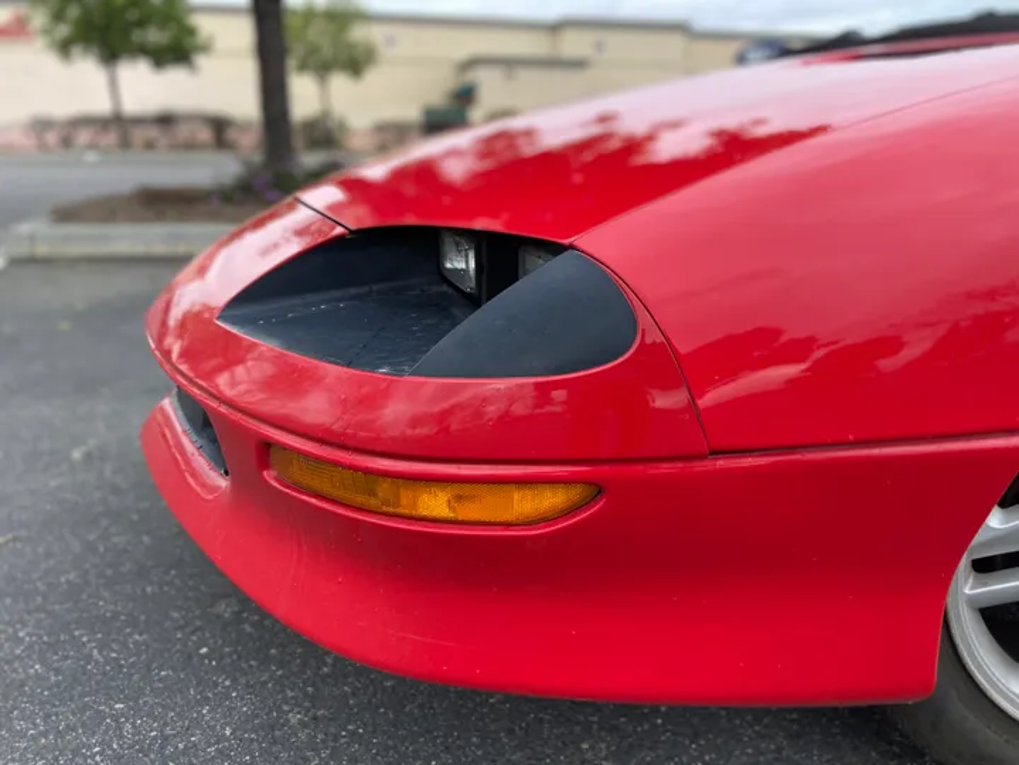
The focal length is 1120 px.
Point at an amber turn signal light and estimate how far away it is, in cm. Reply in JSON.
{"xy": [430, 492], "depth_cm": 117.9}
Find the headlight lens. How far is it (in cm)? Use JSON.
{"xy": [459, 259], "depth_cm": 141.9}
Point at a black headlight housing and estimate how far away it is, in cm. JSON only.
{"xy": [439, 306], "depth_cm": 143.5}
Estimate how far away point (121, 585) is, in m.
1.735
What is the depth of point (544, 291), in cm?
119.8
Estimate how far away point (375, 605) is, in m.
1.230
